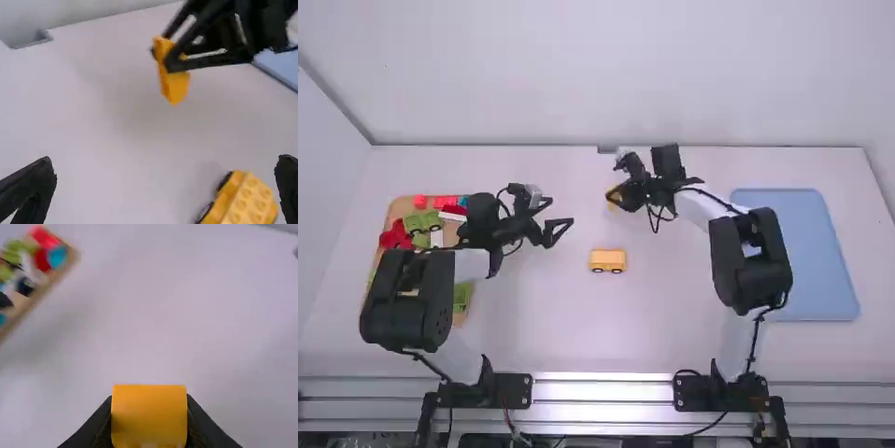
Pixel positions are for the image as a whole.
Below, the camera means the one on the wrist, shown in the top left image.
How far forward of the tool tip is the yellow block at (173, 76), along the tool axis in inches? Answer in a sentence.
To be level with the yellow block at (173, 76), the gripper must still advance 4.9 inches.

Estimate the left/right move needed to align the gripper with the yellow block at (173, 76). [inches] Answer in a sentence.
In the left-right direction, the yellow block at (173, 76) is displaced from the claw by 0.3 inches to the right.

